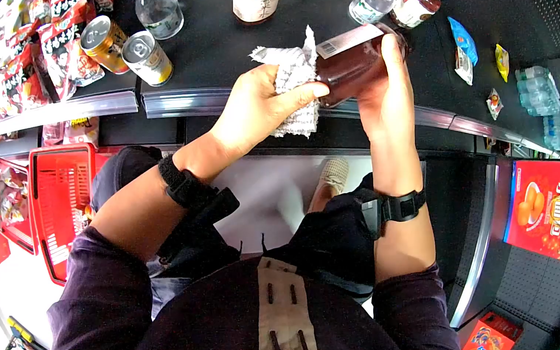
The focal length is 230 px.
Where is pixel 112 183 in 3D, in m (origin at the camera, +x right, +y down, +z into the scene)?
(-0.236, 0.013, 0.257)

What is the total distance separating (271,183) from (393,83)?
22.79 inches

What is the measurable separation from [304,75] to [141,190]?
0.714ft

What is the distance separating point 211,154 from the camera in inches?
9.20

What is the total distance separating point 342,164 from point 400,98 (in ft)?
1.927

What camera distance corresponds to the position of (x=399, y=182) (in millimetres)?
254

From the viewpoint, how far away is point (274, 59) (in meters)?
0.217

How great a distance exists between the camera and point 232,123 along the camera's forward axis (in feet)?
0.770

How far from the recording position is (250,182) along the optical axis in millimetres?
737

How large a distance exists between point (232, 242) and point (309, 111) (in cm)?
63.2

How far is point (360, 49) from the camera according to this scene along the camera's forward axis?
207 millimetres

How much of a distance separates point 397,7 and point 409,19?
0.039 meters

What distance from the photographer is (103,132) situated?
2.033 ft

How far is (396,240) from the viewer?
27.3 centimetres

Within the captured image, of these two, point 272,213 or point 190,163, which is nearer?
point 190,163

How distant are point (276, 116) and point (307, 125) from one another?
0.035m

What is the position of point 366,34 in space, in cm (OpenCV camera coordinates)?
(9.9, -15.7, 20.6)

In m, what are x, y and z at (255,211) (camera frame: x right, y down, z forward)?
(-0.082, 0.123, 0.754)

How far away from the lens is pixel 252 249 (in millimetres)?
765
